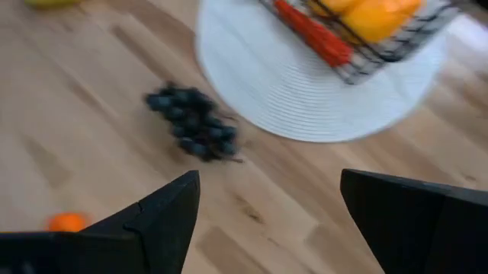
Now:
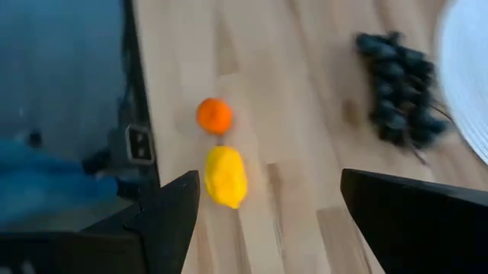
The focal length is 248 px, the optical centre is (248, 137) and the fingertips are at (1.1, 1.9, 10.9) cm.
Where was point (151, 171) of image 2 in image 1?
out of view
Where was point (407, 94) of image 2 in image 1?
[194, 126]
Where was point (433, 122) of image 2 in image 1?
[222, 133]
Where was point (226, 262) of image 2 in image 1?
out of view
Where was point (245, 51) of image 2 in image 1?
[65, 154]
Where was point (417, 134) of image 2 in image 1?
[219, 147]
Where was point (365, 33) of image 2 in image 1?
[148, 93]
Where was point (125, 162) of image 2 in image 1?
out of view
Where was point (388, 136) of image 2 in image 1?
[209, 157]
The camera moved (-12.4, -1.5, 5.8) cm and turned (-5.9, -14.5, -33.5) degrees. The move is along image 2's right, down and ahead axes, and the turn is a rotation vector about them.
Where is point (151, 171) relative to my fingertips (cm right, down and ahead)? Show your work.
Match in image 1: out of view, so can't triangulate
Estimated depth ≈ 29.5 cm
Right of the camera ≈ -11.7 cm
Down from the camera ≈ 4.1 cm
From the fingertips = (right, down, depth) − fingertips = (-11.7, 4.1, 29.5) − (1.1, 1.9, 10.9) = (-12.8, 2.2, 18.6) cm
Between the fingers? no
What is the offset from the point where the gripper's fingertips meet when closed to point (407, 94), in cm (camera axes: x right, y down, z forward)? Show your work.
Match in image 1: (194, 126)
Lens distortion: small
Without the rotation = (194, 126) rotated by (5.9, 14.5, 33.5) degrees = (276, 92)
Shift in x = 276 − 407 = -131 px
Pixels from centre = 276 − 248 = 28 px
Depth = (focal length × move right − pixels from centre × move ahead) ÷ shift = (248 × (-12.4) − 28 × 5.8) ÷ (-131) = (-3075.2 − 162.4) ÷ (-131) = -3237.6 ÷ (-131) = 24.7 cm
Right of the camera ≈ 16.0 cm
Down from the camera ≈ -4.3 cm
From the fingertips = (right, down, depth) − fingertips = (16.0, -4.3, 24.7) − (1.1, 1.9, 10.9) = (14.9, -6.2, 13.8) cm
Between the fingers? no
